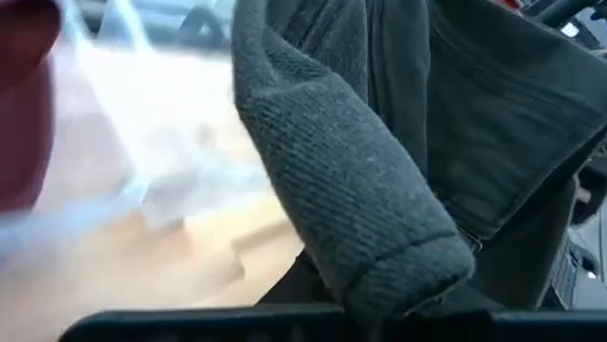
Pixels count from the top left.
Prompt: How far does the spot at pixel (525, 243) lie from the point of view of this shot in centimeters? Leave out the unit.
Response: 16.8

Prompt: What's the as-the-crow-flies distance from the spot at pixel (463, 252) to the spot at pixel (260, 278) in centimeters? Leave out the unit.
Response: 41.5

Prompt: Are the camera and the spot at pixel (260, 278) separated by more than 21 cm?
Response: yes

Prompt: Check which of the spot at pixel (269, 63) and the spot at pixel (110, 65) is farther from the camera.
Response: spot at pixel (110, 65)

